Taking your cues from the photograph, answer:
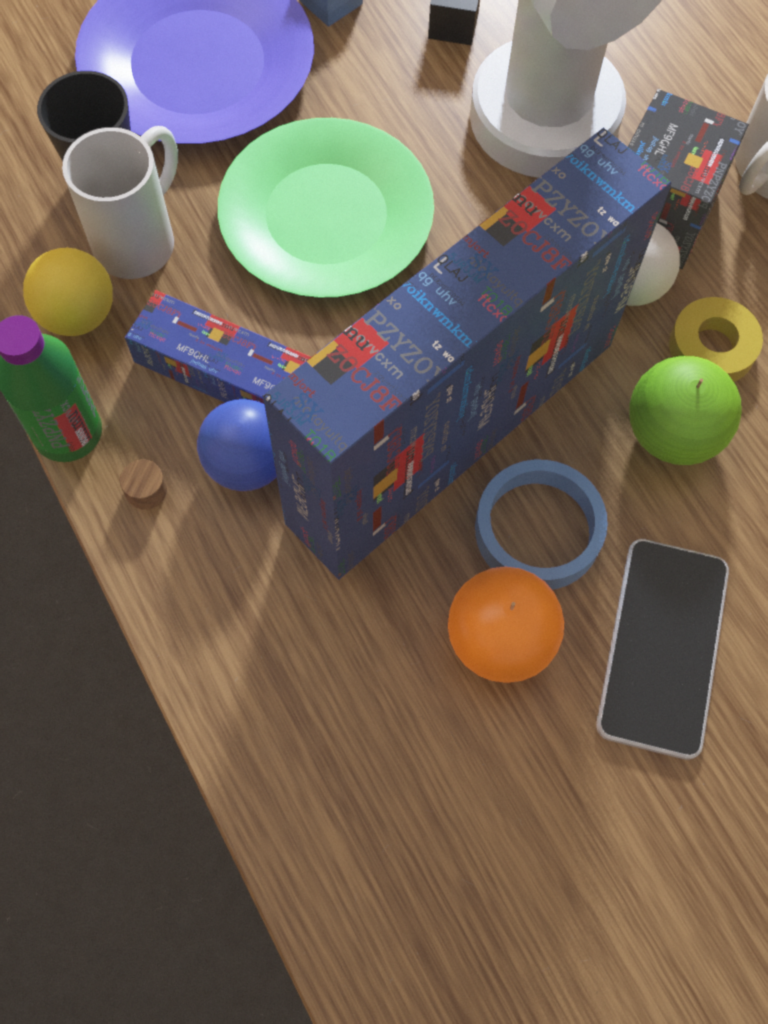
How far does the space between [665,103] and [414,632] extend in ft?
1.49

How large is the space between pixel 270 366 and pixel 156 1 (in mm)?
403

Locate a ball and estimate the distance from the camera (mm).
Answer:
[68,291], 878 mm

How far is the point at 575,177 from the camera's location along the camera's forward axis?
0.75m

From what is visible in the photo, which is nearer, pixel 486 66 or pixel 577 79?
pixel 577 79

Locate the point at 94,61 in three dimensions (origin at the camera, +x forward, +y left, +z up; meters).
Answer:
(1.018, 0.249, 0.388)

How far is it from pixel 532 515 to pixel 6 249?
1.568 feet

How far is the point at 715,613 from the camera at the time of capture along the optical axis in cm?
84.5

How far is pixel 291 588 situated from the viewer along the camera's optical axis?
85.7 centimetres

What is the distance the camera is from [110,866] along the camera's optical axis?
1.42 m

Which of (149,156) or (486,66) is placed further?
(486,66)

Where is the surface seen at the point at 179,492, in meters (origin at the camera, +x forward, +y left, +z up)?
(0.884, 0.153, 0.015)

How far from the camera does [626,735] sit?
2.662 ft

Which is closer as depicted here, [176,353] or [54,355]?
[54,355]

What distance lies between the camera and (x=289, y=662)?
0.84 meters

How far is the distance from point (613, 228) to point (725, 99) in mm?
384

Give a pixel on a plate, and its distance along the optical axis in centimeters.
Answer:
(199, 61), 103.4 centimeters

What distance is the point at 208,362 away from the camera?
88.2 centimetres

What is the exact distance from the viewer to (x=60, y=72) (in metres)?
1.03
